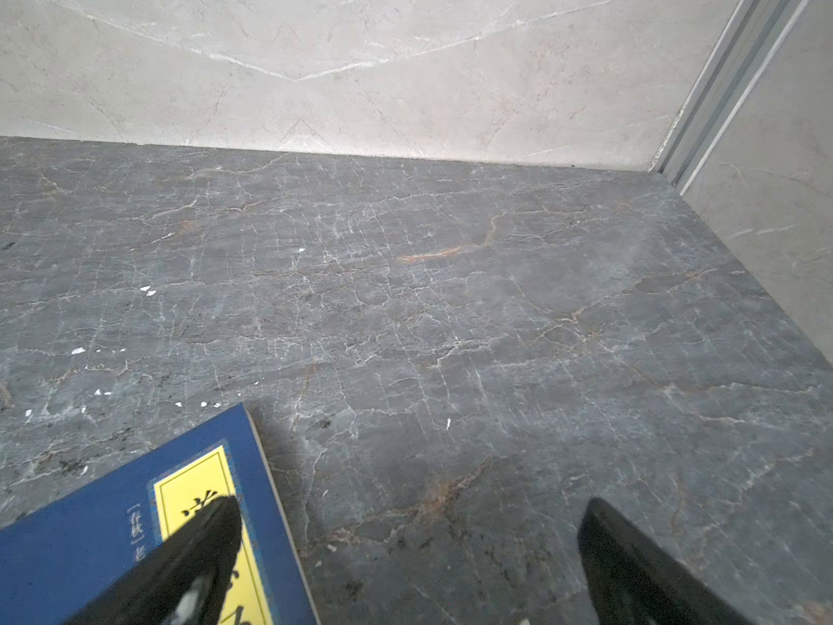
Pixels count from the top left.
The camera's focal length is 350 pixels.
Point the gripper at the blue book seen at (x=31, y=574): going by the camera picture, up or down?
down
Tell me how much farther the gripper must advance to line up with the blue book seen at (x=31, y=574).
roughly 1.7 cm
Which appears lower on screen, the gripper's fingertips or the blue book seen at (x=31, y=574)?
the blue book seen at (x=31, y=574)
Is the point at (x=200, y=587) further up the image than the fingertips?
no
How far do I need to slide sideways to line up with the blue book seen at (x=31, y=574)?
left by 14.8 cm
